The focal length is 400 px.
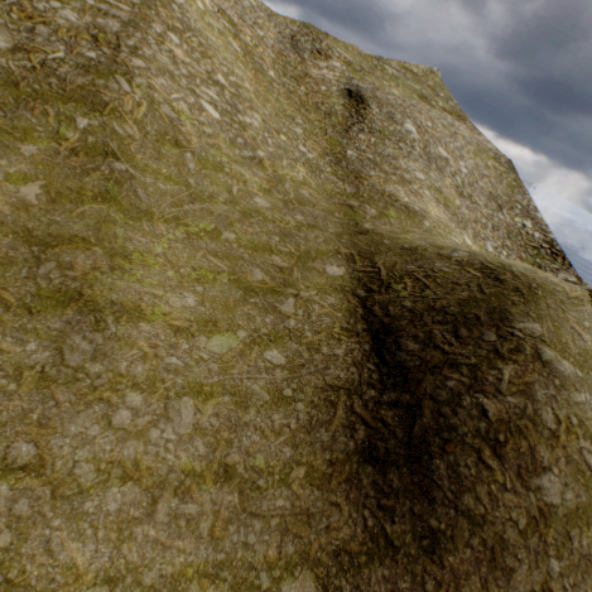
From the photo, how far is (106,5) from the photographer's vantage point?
93.9 ft

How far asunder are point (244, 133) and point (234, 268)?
13654 mm

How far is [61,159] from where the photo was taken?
20.4 m

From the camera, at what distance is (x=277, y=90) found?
1554 inches

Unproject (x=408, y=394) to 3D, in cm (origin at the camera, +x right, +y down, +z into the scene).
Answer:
(492, 432, 1723)

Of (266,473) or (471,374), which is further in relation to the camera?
(471,374)

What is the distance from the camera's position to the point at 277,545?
13947 millimetres

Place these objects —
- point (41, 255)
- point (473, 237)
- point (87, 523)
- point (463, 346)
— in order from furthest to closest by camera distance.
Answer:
point (473, 237) > point (463, 346) > point (41, 255) > point (87, 523)

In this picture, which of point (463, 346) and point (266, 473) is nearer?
point (266, 473)

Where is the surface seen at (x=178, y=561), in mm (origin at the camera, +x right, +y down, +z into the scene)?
(-3839, 8712, 12826)

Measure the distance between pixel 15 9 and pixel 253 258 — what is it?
20561mm

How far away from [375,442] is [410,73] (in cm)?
7094

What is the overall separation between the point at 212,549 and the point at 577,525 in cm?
1461

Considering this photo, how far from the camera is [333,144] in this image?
37200 millimetres

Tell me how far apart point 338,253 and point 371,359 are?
7.87 metres

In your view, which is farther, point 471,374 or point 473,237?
point 473,237

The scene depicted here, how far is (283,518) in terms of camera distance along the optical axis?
14.5 meters

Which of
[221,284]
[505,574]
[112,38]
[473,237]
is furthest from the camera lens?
[473,237]

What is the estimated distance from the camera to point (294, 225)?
25.7 meters

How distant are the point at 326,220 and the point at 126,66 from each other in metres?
15.2

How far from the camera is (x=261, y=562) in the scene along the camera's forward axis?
1354cm

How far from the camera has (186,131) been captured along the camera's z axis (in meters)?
26.0

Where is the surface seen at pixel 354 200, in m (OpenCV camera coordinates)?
(4.48, -7.24, 31.27)
